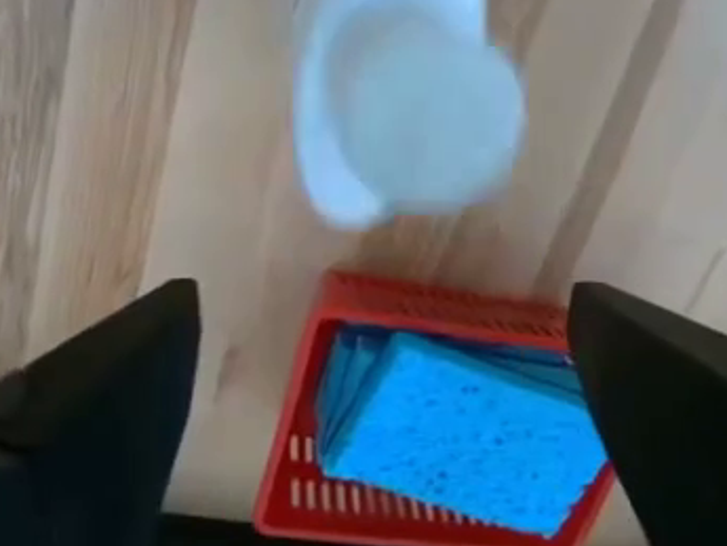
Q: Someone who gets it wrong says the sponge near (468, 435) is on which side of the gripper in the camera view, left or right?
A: Left.
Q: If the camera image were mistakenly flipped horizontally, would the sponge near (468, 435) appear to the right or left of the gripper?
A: Left.
